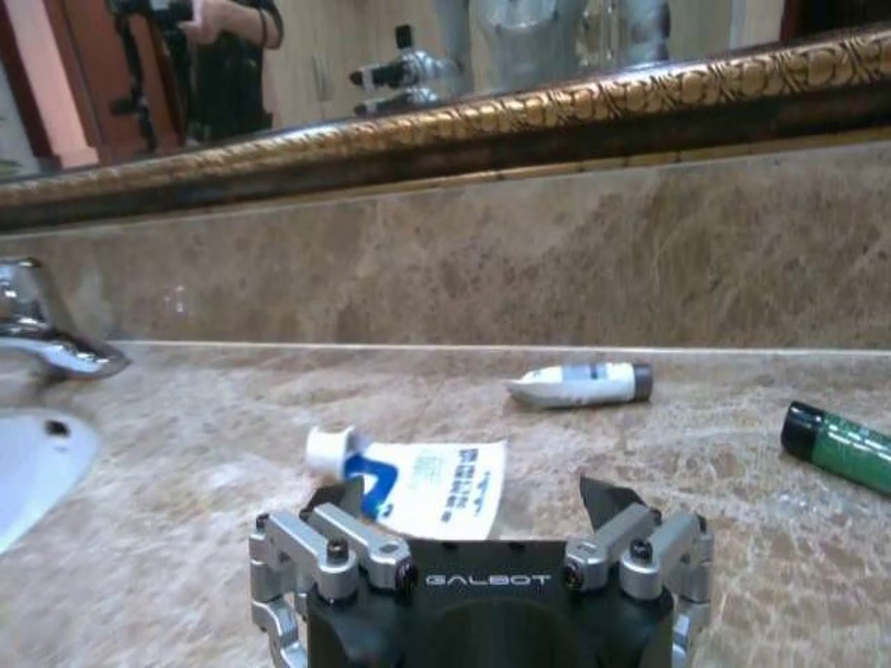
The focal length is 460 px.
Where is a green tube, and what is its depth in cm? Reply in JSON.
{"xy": [836, 441], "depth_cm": 25.8}
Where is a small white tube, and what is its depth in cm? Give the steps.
Pixel: (578, 382)
Edge pixels: (508, 390), (652, 380)
Span in pixels = √((652 - 508)² + (390 - 380)²) = 144 px
Physical span ≈ 10.8 cm
Depth = focal length × physical span / span in pixels = 460 × 10.8 / 144 = 34.5 cm
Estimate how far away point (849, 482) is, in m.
0.256
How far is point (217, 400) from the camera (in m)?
0.458
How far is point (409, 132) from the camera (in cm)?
41.0
